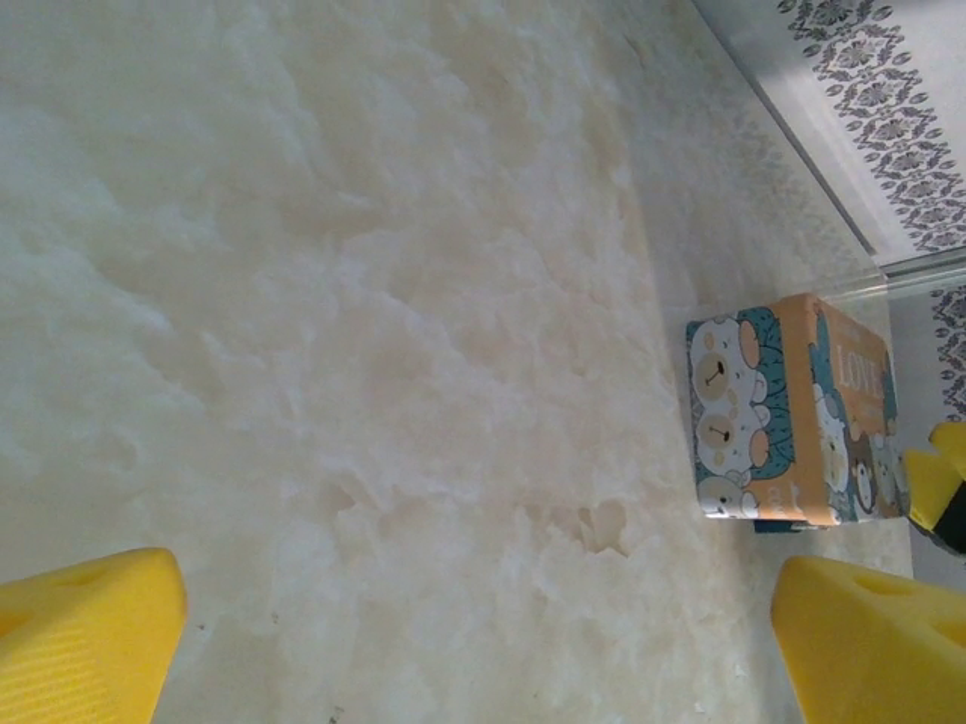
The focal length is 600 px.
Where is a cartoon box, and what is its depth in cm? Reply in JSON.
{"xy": [793, 392], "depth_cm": 32.7}
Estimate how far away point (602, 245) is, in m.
0.330
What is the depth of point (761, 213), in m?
0.508
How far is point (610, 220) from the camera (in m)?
0.339
